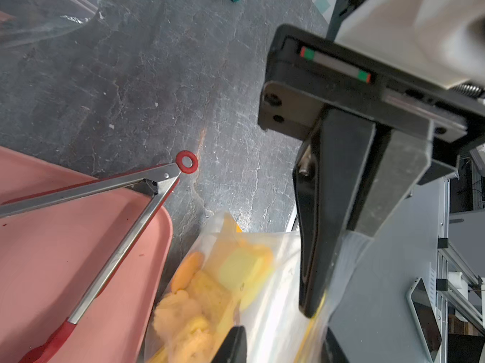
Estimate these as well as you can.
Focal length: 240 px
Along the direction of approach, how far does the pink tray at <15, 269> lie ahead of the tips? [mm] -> 79 mm
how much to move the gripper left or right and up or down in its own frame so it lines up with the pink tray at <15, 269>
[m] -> 0.199 m left, 0.036 m down
